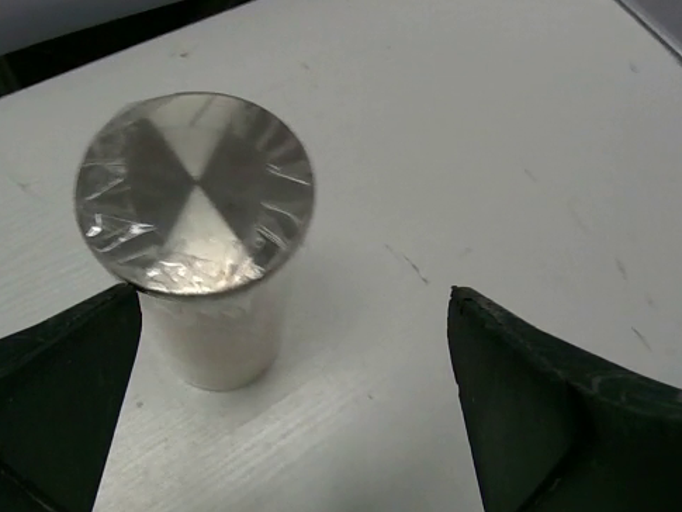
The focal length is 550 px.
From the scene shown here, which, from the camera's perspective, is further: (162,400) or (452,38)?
(452,38)

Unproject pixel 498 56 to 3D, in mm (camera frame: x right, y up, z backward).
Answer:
(113, 143, -396)

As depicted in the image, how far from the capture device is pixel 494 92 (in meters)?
0.383

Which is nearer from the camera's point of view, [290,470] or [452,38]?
[290,470]

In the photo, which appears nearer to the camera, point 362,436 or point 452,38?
point 362,436

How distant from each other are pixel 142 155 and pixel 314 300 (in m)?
0.167

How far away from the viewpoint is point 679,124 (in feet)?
1.293

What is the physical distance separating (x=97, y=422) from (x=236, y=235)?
0.060 metres

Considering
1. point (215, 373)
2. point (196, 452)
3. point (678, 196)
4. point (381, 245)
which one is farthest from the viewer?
point (678, 196)

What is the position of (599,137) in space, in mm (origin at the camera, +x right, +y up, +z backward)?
(176, 81, -380)

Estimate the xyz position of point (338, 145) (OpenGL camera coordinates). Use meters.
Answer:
(-0.002, 0.070, -0.349)

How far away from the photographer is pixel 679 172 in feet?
1.239

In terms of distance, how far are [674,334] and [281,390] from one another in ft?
0.754

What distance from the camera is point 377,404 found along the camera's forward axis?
292mm

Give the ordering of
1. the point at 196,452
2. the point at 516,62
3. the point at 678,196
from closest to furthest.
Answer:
1. the point at 196,452
2. the point at 678,196
3. the point at 516,62

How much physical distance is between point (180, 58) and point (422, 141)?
0.169 meters

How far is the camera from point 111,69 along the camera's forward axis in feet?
1.129

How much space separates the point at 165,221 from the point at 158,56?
0.247m

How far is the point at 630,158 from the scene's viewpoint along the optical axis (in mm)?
377

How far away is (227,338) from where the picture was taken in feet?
0.611

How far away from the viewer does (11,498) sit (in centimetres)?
8.5

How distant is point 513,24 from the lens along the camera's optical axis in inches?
16.16

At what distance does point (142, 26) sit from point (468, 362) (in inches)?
14.44
